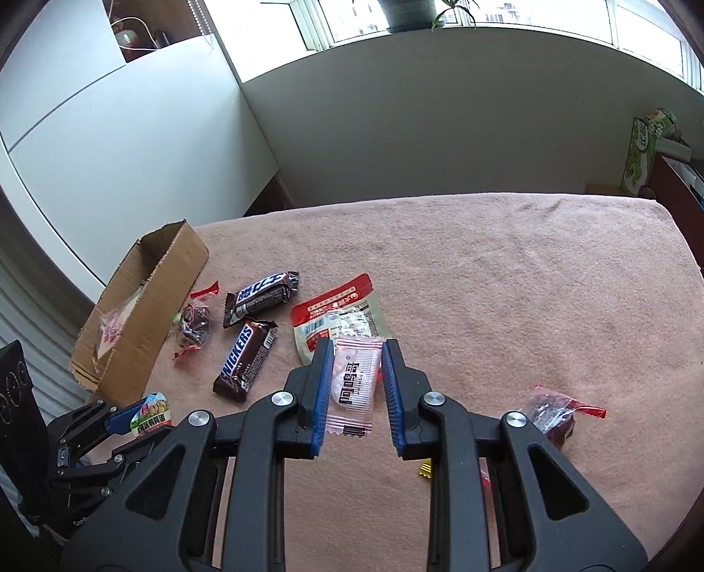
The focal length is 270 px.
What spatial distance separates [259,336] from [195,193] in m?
0.488

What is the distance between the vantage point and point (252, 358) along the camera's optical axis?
20.9 centimetres

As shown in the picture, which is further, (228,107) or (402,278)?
(228,107)

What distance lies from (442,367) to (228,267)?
0.272 m

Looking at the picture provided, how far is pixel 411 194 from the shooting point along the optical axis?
77.8 centimetres

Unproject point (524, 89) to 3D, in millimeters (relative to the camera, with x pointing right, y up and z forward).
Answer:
(411, 463, 423)

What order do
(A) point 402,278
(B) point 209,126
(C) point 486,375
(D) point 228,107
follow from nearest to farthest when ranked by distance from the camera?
(C) point 486,375 < (A) point 402,278 < (B) point 209,126 < (D) point 228,107

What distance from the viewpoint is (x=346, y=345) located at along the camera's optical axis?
0.124 metres

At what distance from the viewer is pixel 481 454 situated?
0.065 meters

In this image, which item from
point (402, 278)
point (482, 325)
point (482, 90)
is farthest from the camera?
point (482, 90)

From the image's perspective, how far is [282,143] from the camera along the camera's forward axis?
728 millimetres

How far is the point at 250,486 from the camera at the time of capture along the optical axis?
0.046m

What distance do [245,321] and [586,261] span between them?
12.88 inches

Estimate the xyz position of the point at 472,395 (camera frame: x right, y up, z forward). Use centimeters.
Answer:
(7.8, -7.1, 15.5)

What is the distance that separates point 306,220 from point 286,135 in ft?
1.771

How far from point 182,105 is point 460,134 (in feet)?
2.258

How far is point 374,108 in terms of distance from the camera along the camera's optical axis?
586 mm

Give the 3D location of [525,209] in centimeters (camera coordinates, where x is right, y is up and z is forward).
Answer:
(17.9, 7.7, 23.3)

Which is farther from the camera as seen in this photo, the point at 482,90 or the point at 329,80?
the point at 329,80

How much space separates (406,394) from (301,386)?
36 mm

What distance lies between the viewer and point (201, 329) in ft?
0.809

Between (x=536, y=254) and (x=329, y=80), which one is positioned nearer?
(x=536, y=254)

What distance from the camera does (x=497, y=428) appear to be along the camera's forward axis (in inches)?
2.69
